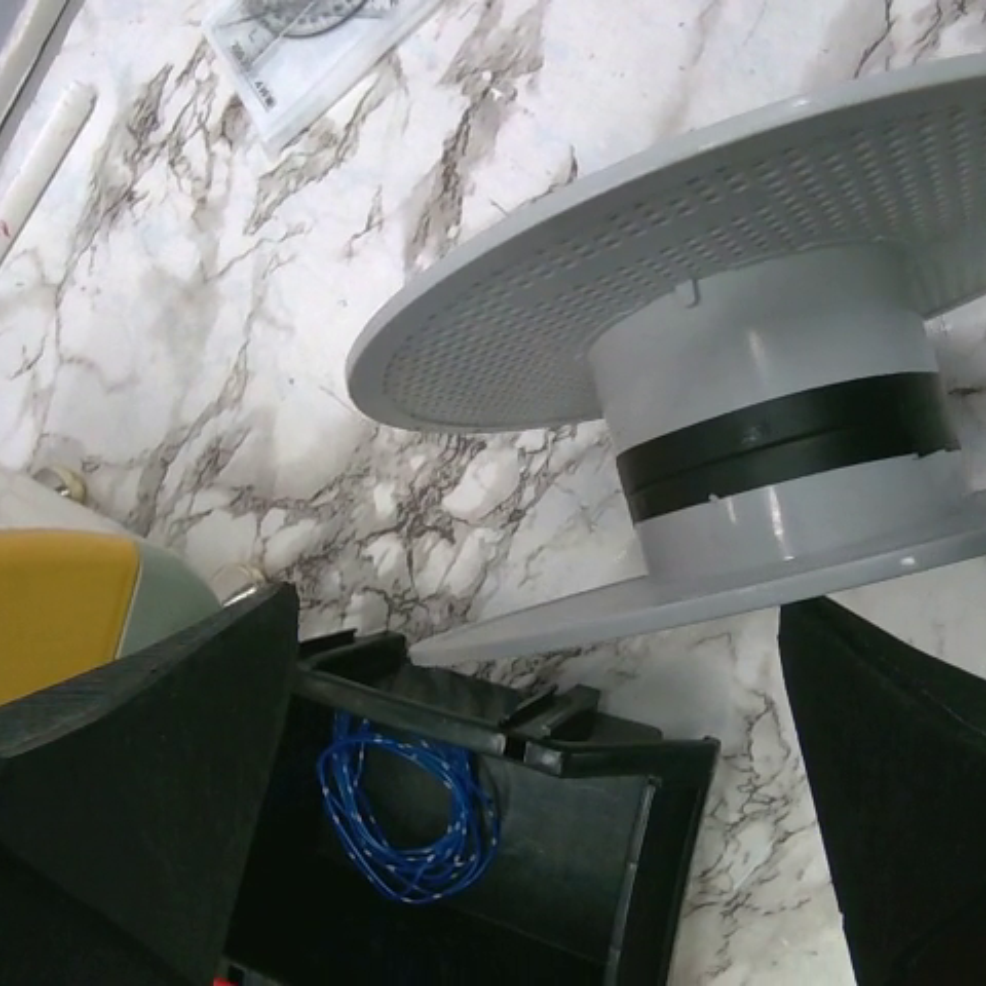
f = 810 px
Centring the grey perforated spool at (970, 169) horizontally in the frame: does it need to travel right or left?
Answer:
left
If the goal is to move the gripper away from the white packet, is the correct sideways direction left or right?
Answer:
right
Would 400 millimeters of travel straight ahead put the fingertips short of the white packet? Reply YES or NO.
Answer:
NO
The grey perforated spool is where the white packet needs to go. Does it have to move closer to the camera or farther from the camera?
Answer:
closer
